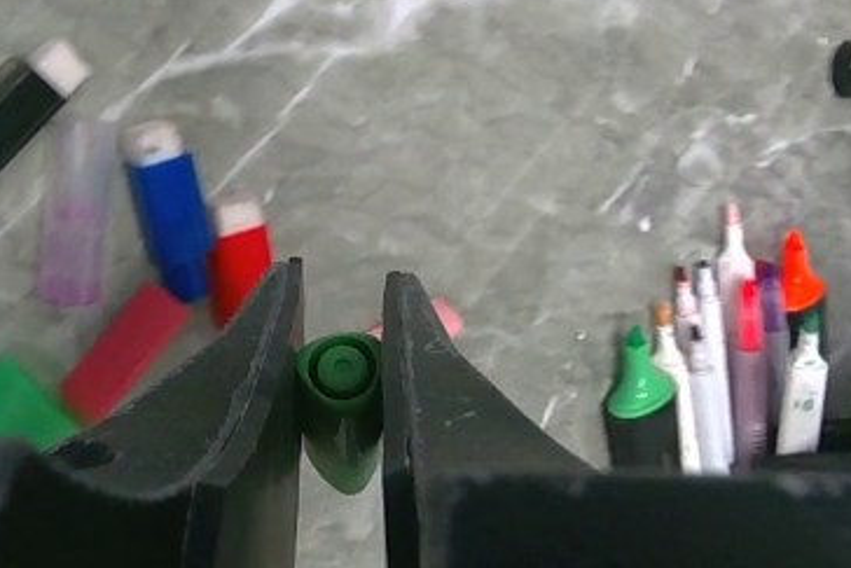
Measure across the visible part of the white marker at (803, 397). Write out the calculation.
Physical size ~ 5.2 cm
Endpoints: (796, 452), (814, 315)
Size in pixels = sqrt((814 - 796)**2 + (452 - 315)**2) = 138 px
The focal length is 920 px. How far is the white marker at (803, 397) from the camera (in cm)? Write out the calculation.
Depth = focal length * physical size / size in pixels = 920 * 5.2 / 138 = 34.7 cm
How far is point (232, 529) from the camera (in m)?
0.068
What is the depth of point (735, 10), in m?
0.320
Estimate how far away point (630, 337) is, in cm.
29.1
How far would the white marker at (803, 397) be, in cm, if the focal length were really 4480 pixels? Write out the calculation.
Depth = focal length * physical size / size in pixels = 4480 * 5.2 / 138 = 168.8 cm
